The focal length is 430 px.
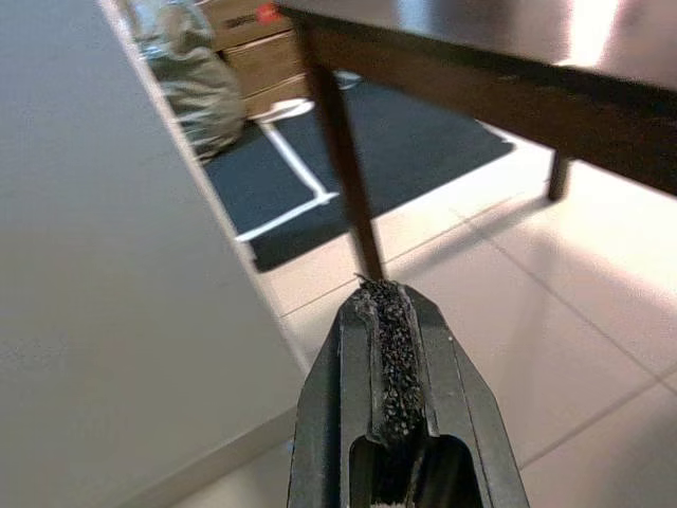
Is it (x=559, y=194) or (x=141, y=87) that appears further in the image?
(x=559, y=194)

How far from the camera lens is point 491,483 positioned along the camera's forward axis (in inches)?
2.46

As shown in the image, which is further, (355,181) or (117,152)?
(355,181)

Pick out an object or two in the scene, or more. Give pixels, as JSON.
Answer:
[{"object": "table leg", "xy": [345, 158]}]

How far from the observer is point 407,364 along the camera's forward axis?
0.08m

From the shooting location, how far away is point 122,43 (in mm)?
397

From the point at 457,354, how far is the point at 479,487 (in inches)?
0.97

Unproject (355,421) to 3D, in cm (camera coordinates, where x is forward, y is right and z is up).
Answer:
(6.8, 0.3, -2.7)

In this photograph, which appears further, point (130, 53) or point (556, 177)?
point (556, 177)

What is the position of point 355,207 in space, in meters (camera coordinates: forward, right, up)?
(0.862, 0.032, 0.088)

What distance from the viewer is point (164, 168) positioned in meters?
0.48

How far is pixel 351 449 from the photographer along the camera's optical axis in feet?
0.21

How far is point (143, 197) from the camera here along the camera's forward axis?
0.49 metres

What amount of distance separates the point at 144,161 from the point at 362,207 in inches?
18.87

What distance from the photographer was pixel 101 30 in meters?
0.38

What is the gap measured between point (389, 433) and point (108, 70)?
45.4 cm

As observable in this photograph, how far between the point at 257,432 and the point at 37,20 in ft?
2.42

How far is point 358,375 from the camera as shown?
75 millimetres
